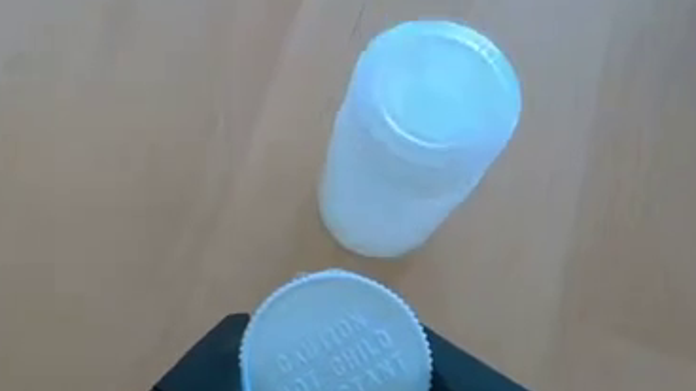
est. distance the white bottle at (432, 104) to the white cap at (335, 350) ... 0.053 metres
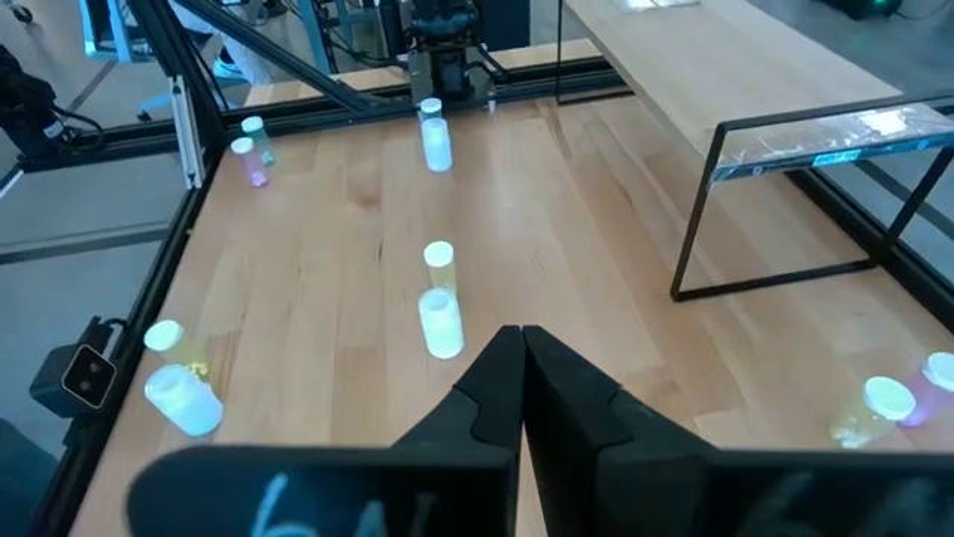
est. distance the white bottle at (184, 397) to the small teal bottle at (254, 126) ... 0.407 metres
